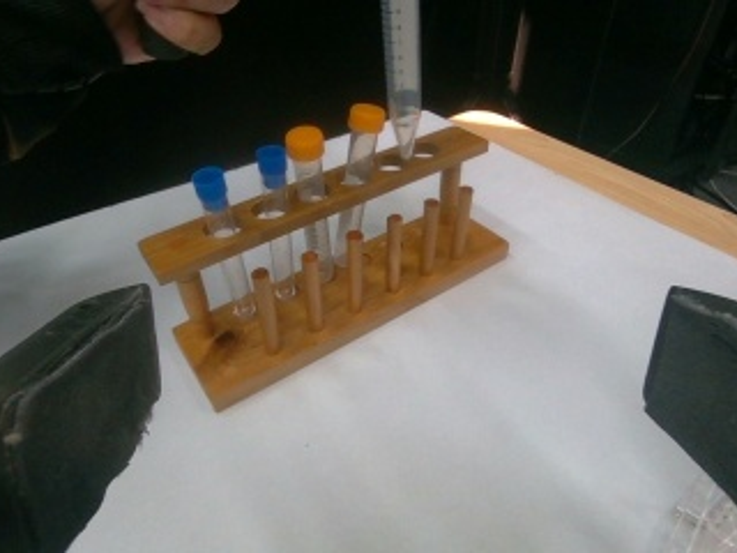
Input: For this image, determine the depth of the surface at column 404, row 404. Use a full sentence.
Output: The depth of the surface at column 404, row 404 is 0.287 m.
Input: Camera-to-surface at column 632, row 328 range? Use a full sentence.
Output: The surface at column 632, row 328 is at a depth of 0.330 m.
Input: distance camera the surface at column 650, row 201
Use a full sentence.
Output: The camera sees the surface at column 650, row 201 at a depth of 0.483 m.
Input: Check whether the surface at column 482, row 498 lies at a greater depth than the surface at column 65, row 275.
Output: Nope
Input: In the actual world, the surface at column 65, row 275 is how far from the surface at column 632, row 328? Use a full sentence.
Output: The distance of the surface at column 65, row 275 from the surface at column 632, row 328 is about 0.414 m.
